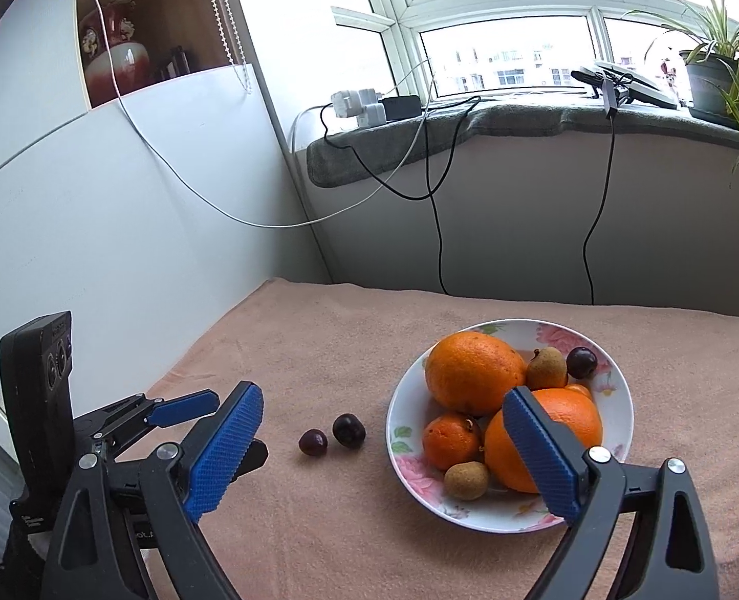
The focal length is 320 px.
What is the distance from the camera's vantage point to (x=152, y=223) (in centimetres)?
34.5

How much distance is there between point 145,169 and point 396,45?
1003 millimetres

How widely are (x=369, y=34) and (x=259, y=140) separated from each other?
2.375 ft

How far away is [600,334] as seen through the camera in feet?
0.784

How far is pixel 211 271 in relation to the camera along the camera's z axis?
43.8 centimetres

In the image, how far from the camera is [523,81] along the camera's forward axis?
2.683 ft

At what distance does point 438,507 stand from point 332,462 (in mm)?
105

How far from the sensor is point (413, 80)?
3.097ft

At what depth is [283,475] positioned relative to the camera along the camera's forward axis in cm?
22.5

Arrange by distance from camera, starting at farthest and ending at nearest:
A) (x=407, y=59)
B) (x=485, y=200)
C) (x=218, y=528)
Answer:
(x=407, y=59)
(x=485, y=200)
(x=218, y=528)

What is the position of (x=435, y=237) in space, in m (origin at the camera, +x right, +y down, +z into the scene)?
(0.102, -0.097, 0.473)

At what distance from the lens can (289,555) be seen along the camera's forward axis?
164mm

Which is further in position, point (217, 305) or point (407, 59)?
point (407, 59)

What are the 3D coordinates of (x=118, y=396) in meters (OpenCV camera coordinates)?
(-0.339, 0.129, 0.310)

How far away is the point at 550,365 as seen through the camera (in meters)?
0.173

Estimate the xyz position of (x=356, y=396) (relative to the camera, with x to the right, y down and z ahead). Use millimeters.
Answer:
(-12, 88, 279)

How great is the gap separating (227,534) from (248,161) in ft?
1.697

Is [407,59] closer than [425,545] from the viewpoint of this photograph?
No

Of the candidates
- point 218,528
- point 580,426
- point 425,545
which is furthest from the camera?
point 218,528

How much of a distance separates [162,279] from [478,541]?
455 millimetres

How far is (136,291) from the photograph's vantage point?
0.336 m

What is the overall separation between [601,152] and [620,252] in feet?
0.461

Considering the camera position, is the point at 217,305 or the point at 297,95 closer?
the point at 217,305
